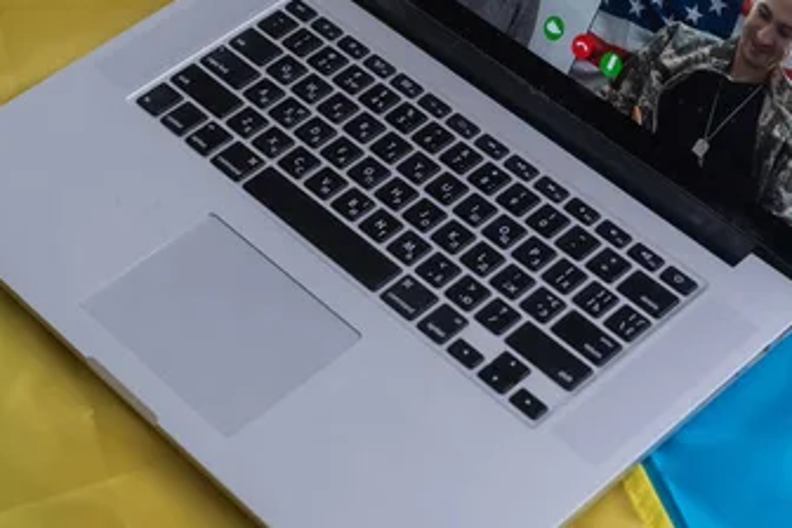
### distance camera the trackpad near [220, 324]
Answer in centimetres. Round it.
111 cm.

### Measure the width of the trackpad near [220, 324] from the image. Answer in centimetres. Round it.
Something like 11 cm.

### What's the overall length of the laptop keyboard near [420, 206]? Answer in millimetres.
close to 250 mm

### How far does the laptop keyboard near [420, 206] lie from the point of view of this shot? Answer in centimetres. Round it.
The camera is 116 cm from the laptop keyboard near [420, 206].

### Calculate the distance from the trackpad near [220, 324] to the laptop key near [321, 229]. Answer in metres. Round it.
About 0.07 m.

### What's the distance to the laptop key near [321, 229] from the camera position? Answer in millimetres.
1154 mm or so.

